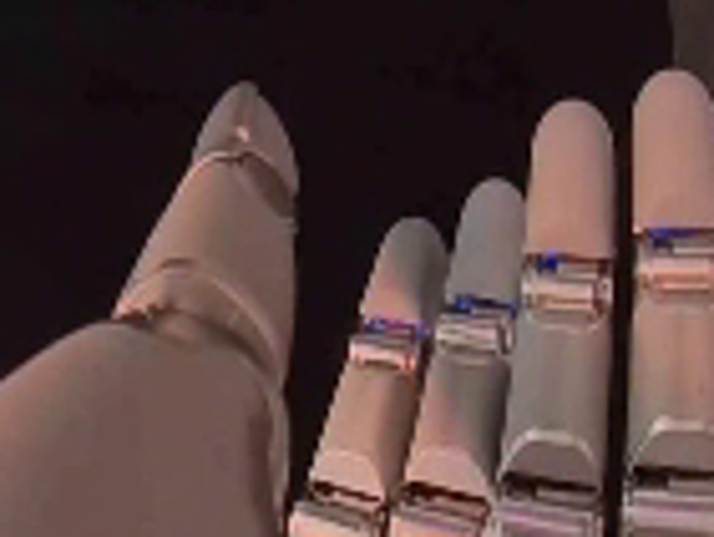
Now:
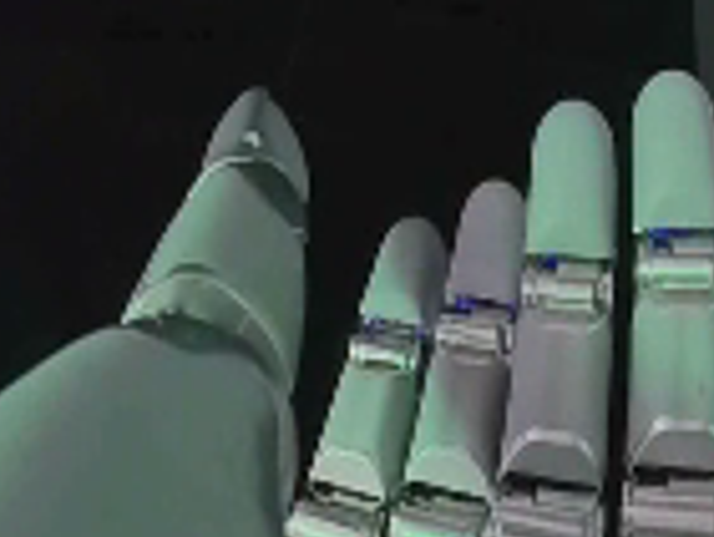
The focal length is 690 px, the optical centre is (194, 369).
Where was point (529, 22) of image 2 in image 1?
[513, 95]
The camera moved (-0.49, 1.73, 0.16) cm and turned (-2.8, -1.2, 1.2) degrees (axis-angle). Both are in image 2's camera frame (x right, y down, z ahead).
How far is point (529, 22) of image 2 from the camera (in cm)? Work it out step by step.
Same point in image 1: (513, 95)
Lens distortion: too large to triangulate
Depth by eye ≈ 54.1 cm
